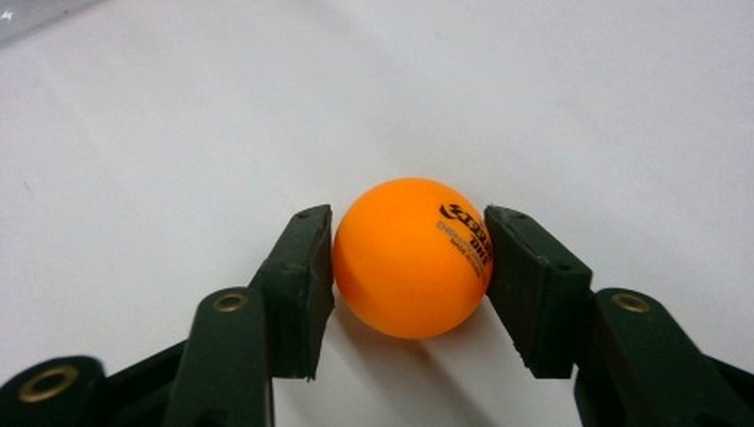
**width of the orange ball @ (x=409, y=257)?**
Roughly 3.4 cm.

